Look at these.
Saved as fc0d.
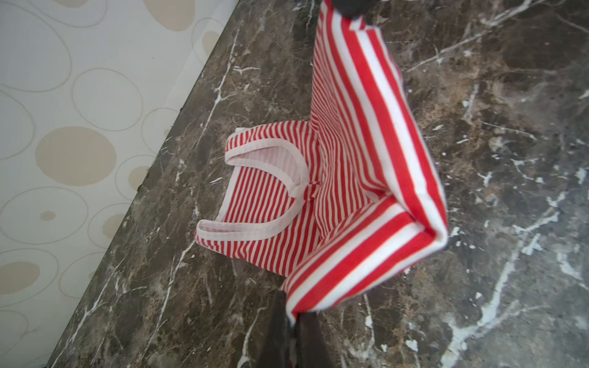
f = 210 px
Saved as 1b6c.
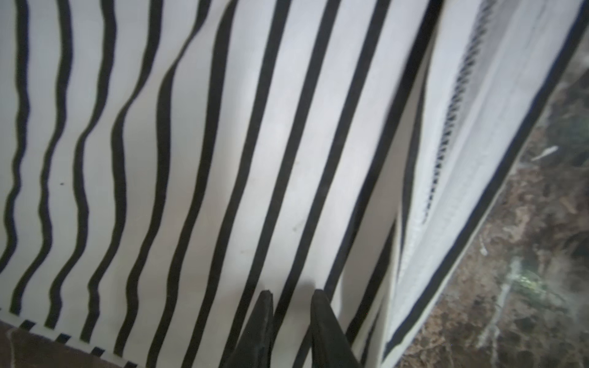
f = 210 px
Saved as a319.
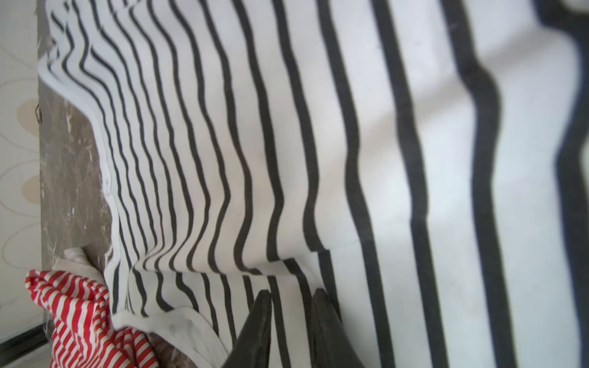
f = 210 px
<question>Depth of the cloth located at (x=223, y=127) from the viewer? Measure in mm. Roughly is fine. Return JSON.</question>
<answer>{"result_mm": 111}</answer>
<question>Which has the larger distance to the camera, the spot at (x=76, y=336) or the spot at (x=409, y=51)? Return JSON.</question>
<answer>{"result": "spot at (x=76, y=336)"}</answer>
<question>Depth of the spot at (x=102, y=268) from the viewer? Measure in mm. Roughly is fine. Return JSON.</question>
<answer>{"result_mm": 224}</answer>
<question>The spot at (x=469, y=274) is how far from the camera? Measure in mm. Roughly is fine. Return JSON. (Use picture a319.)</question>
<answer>{"result_mm": 65}</answer>
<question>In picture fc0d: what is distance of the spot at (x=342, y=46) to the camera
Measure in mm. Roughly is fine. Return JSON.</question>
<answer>{"result_mm": 85}</answer>
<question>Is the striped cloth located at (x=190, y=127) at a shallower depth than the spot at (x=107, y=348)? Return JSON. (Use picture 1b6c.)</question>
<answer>{"result": true}</answer>
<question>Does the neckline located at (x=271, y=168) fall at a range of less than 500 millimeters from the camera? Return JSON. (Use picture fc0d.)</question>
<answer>{"result": true}</answer>
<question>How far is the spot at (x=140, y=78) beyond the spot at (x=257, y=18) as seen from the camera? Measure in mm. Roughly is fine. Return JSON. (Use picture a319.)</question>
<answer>{"result_mm": 51}</answer>
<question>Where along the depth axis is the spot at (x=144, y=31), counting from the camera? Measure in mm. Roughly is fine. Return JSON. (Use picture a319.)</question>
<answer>{"result_mm": 127}</answer>
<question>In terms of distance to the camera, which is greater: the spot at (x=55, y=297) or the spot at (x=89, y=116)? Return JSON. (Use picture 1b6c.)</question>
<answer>{"result": "spot at (x=55, y=297)"}</answer>
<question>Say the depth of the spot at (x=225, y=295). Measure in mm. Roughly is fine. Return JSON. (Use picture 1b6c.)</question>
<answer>{"result_mm": 107}</answer>
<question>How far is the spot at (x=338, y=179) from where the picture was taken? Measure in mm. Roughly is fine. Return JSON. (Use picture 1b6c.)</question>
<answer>{"result_mm": 91}</answer>
